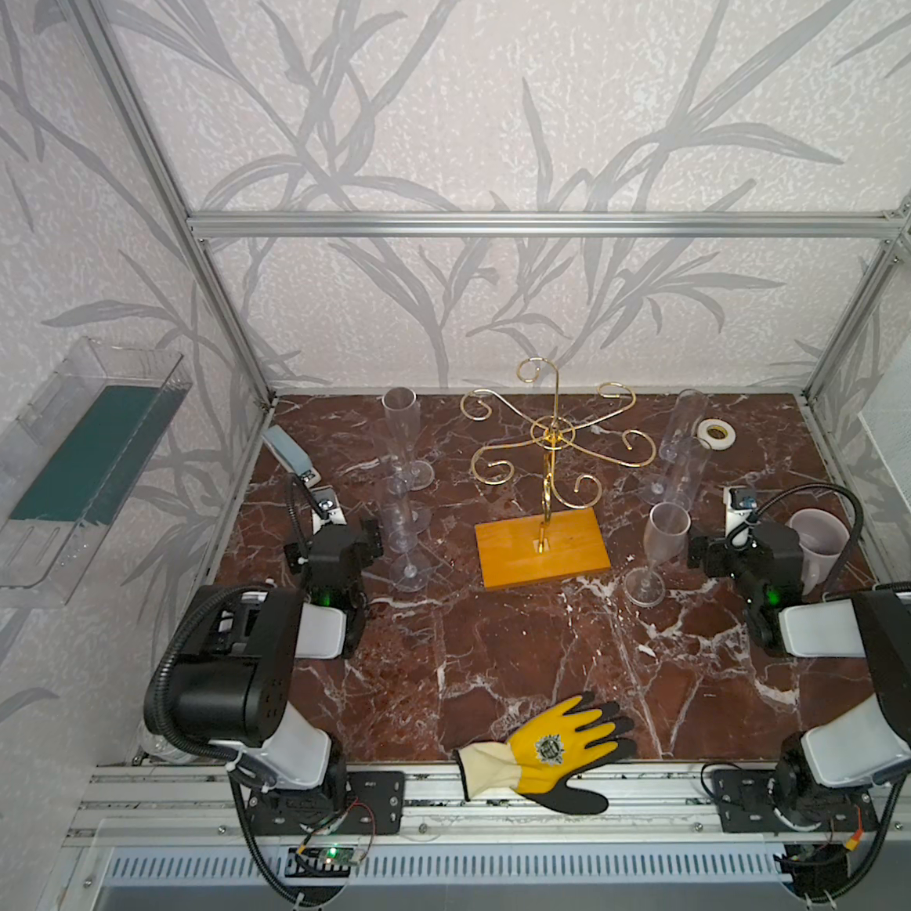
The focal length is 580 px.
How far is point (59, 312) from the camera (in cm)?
72.4
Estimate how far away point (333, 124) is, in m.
0.863
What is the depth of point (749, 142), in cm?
88.6
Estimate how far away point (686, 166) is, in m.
0.918
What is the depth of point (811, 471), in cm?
111.6
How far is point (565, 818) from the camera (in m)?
0.743
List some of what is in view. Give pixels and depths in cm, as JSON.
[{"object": "clear wine glass", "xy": [684, 458], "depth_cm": 97.6}, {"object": "clear wine glass", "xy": [403, 516], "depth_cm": 84.0}, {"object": "clear wine glass", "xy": [685, 446], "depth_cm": 102.2}, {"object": "yellow black work glove", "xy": [540, 764], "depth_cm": 75.8}, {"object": "gold wire wine glass rack", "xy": [489, 468], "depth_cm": 110.8}, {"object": "aluminium front rail", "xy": [443, 804], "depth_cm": 76.6}]
